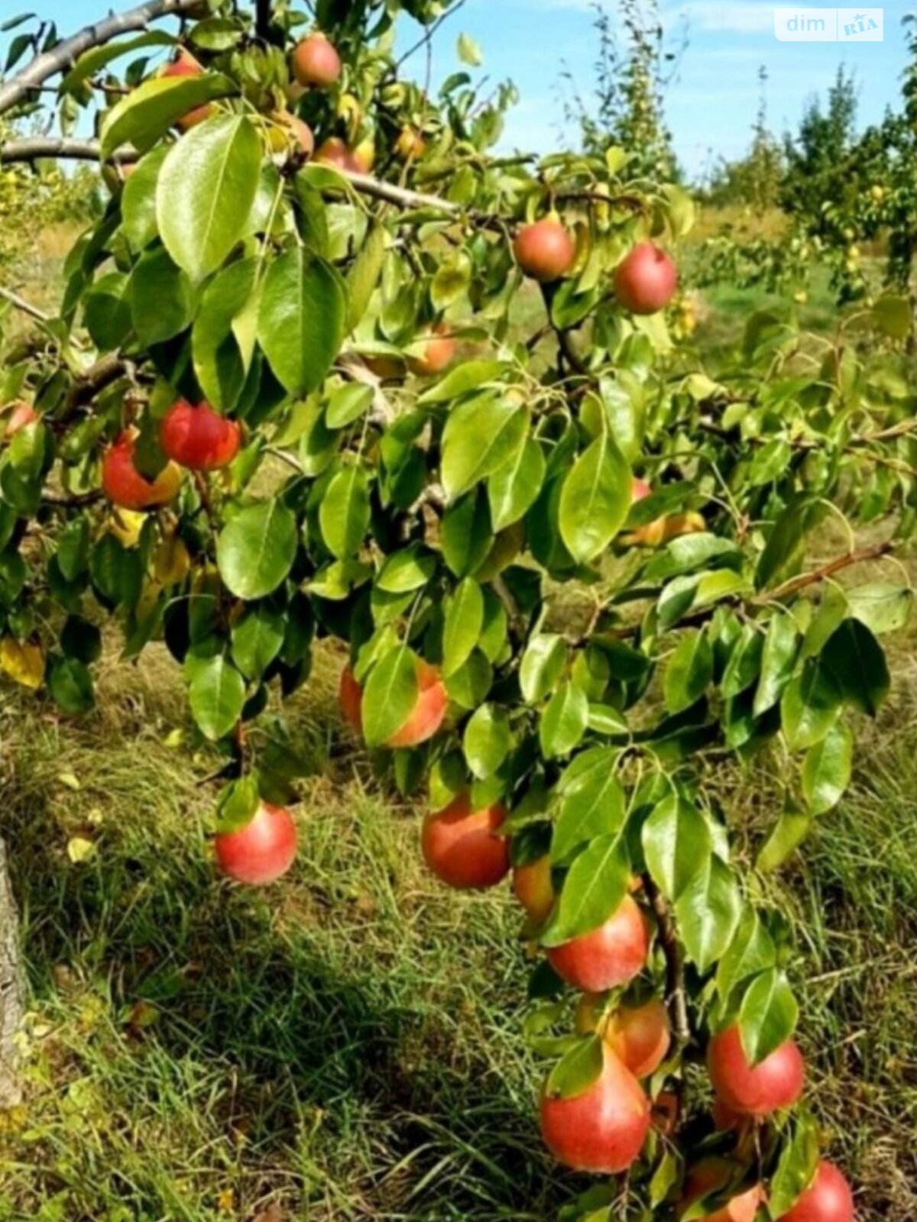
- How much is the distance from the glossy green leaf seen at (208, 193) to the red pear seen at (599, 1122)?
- around 2 feet
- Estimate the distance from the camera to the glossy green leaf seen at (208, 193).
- around 4 feet
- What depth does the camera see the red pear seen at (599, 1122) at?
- around 5 feet
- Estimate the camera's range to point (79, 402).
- around 5 feet
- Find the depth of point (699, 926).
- around 4 feet
